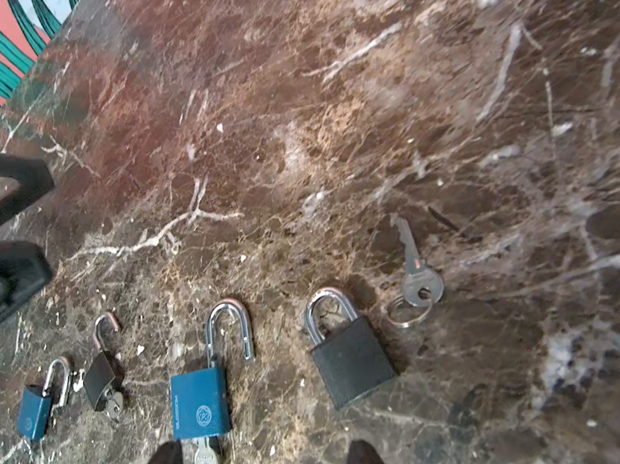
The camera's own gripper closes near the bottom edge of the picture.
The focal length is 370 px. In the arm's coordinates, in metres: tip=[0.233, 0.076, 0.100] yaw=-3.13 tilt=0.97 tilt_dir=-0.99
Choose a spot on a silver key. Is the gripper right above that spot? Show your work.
Silver key: at (422, 278)
Going straight down, the gripper lands at: (386, 422)
Offset right in the picture ≈ 0.024 m
Offset up in the picture ≈ 0.056 m
Picture right, in the arm's axes = (cos(yaw), sin(yaw)) = (cos(-3.13), sin(-3.13)) = (-1.000, -0.012)
Picture up, in the arm's axes = (-sin(yaw), cos(yaw)) = (0.012, -1.000)
Move = offset right · picture right + offset up · picture up = 0.024 · (-1.000, -0.012) + 0.056 · (0.012, -1.000) = (-0.023, -0.056) m
Goal = tip + move = (0.233, 0.076) + (-0.023, -0.056) = (0.210, 0.020) m
Length of the move = √((-0.023)² + (-0.056)²) = 0.061 m
Lined up (within 0.02 m)? 0.061 ≥ 0.02, so no
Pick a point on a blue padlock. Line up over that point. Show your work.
Blue padlock: at (37, 398)
Going straight down, the gripper lands at: (386, 422)
Offset right in the picture ≈ -0.312 m
Offset up in the picture ≈ 0.000 m
Picture right, in the arm's axes = (cos(yaw), sin(yaw)) = (cos(-3.13), sin(-3.13)) = (-1.000, -0.012)
Picture up, in the arm's axes = (-sin(yaw), cos(yaw)) = (0.012, -1.000)
Move = offset right · picture right + offset up · picture up = -0.312 · (-1.000, -0.012) + 0.000 · (0.012, -1.000) = (0.312, 0.004) m
Goal = tip + move = (0.233, 0.076) + (0.312, 0.004) = (0.545, 0.080) m
Length of the move = √(0.312² + 0.004²) = 0.312 m
Already lined up (within 0.02 m)? 0.312 ≥ 0.02, so no
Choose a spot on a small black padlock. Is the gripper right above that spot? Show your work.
Small black padlock: at (104, 377)
Going straight down, the gripper lands at: (386, 422)
Offset right in the picture ≈ -0.208 m
Offset up in the picture ≈ 0.016 m
Picture right, in the arm's axes = (cos(yaw), sin(yaw)) = (cos(-3.13), sin(-3.13)) = (-1.000, -0.012)
Picture up, in the arm's axes = (-sin(yaw), cos(yaw)) = (0.012, -1.000)
Move = offset right · picture right + offset up · picture up = -0.208 · (-1.000, -0.012) + 0.016 · (0.012, -1.000) = (0.208, -0.014) m
Goal = tip + move = (0.233, 0.076) + (0.208, -0.014) = (0.441, 0.062) m
Length of the move = √(0.208² + (-0.014)²) = 0.208 m
Lined up (within 0.02 m)? 0.208 ≥ 0.02, so no
